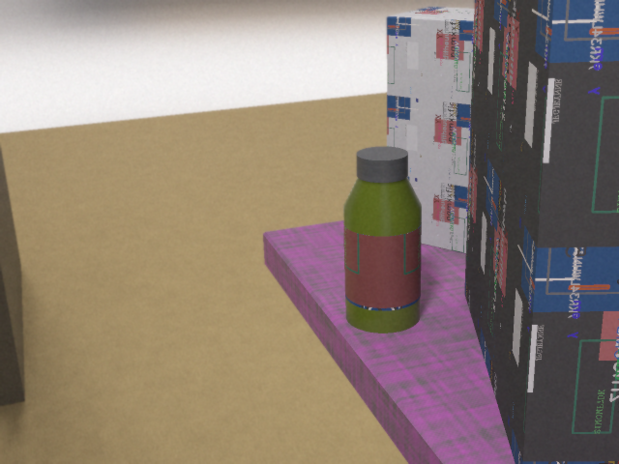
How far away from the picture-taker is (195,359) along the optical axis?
84.98 inches

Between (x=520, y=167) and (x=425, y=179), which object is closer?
(x=520, y=167)

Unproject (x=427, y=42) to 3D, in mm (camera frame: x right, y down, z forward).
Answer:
(80, -130, 582)

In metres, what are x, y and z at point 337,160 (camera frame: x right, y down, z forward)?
(0.121, -0.313, 3.755)

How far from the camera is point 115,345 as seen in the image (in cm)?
224.0

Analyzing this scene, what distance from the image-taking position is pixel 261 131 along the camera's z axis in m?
4.277

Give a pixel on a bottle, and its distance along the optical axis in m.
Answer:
(382,244), 0.488 m

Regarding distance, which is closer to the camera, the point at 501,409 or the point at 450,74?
the point at 501,409

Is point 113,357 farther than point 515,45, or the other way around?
point 113,357

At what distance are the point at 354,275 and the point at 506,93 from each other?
0.157 meters

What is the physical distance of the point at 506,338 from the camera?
40.4 cm

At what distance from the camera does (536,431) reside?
363 mm

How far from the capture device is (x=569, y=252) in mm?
333

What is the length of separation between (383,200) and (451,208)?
142 millimetres

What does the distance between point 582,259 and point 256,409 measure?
166.4 cm

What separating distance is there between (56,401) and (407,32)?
1.642 metres

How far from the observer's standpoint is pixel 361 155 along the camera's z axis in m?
0.490

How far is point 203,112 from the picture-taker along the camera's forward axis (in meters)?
4.721
